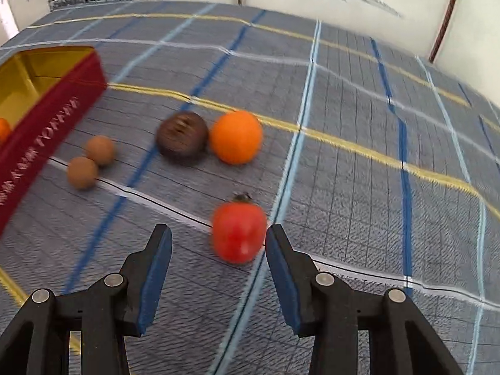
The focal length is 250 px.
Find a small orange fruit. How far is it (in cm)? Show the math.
Pixel: (236, 135)
Edge pixels: (218, 156), (256, 118)
Apparent size = sqrt((256 - 218)^2 + (156 - 118)^2) = 54 px
Real size: about 3.8 cm
Distance from the camera = focal length * real size / apparent size = 250 * 3.8 / 54 = 17.6 cm
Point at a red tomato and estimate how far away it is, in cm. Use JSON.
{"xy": [239, 221], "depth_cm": 13.1}
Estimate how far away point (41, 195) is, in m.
0.171
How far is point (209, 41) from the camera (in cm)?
31.7
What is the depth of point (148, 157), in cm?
19.3
